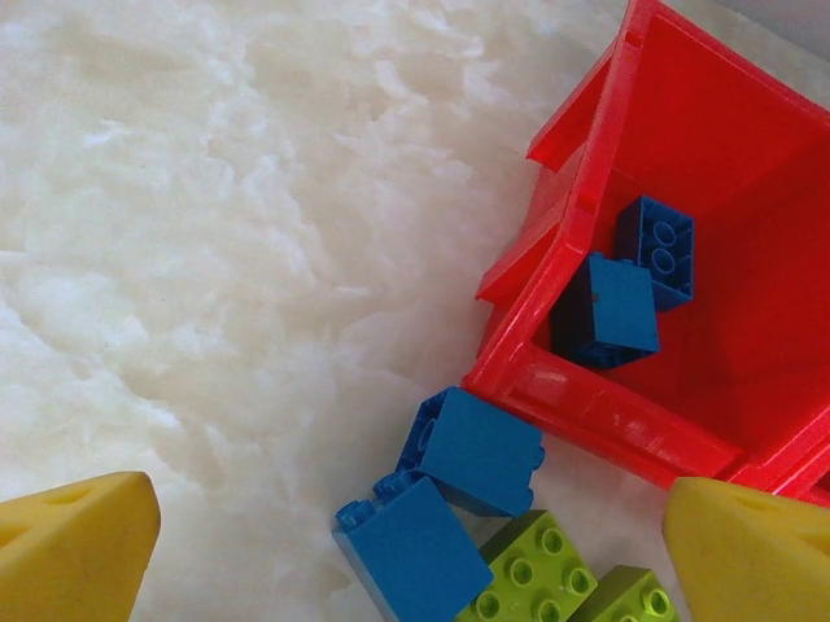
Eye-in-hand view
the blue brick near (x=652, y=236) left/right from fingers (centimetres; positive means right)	+11.6
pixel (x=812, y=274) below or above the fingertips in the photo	above
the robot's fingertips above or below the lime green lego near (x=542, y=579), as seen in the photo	above
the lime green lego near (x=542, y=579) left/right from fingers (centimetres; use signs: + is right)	+4.6
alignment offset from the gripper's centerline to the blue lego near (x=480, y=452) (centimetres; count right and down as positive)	(+2.4, +4.6)
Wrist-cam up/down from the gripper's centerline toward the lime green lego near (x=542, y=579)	down
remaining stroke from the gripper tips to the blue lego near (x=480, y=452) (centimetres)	6.6
